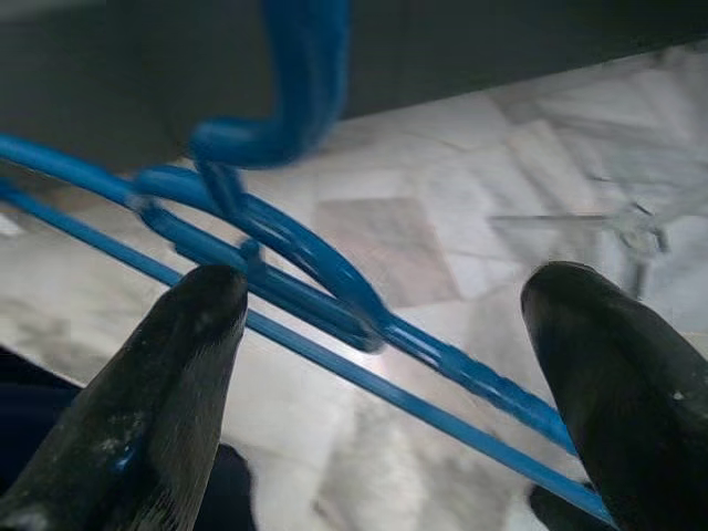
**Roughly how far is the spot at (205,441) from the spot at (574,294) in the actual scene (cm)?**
About 7.2 cm.

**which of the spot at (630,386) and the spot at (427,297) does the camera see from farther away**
The spot at (427,297).

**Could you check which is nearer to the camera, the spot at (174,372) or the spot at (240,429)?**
The spot at (174,372).

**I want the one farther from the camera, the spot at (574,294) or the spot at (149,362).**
The spot at (574,294).

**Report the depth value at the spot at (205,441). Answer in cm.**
About 7.4 cm.

